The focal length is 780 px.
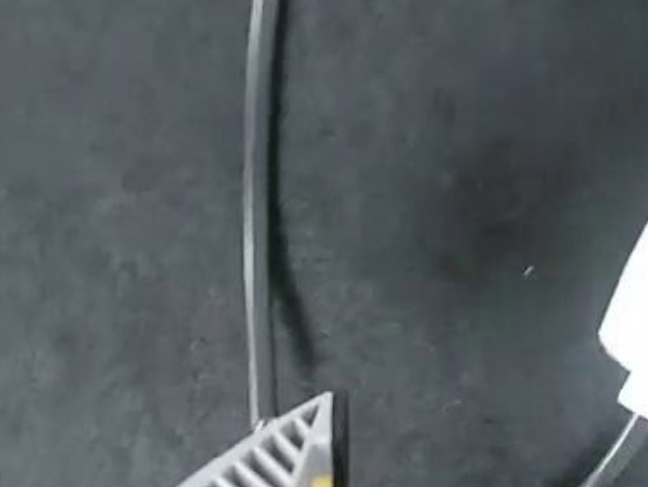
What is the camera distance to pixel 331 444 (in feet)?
0.382

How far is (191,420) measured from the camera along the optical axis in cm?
16.5

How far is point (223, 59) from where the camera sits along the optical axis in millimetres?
154

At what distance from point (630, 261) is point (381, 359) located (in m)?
0.053

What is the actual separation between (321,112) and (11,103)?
6.1 cm

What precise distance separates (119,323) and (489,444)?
0.264 ft

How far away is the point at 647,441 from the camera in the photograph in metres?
0.152

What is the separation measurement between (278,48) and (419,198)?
0.127 feet

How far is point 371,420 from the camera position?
0.159 m

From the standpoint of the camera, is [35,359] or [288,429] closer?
[288,429]

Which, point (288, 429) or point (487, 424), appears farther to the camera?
point (487, 424)

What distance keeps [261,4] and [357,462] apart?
0.093 meters

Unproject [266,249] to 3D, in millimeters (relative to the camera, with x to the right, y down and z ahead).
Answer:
(-11, 1, 157)

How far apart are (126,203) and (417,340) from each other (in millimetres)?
65

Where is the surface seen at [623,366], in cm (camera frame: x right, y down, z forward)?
(5.9, 2.4, 15.1)

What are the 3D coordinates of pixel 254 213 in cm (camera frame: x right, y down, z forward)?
(-1.4, -0.6, 15.7)

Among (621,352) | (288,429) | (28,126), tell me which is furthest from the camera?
(28,126)

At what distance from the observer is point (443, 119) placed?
0.150 meters

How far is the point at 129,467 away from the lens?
168 millimetres

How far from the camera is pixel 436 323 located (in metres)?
0.155

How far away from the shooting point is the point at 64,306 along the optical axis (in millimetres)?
165

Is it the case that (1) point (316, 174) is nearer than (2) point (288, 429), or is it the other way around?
(2) point (288, 429)

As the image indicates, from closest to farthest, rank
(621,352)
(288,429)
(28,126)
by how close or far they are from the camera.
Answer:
(288,429)
(621,352)
(28,126)
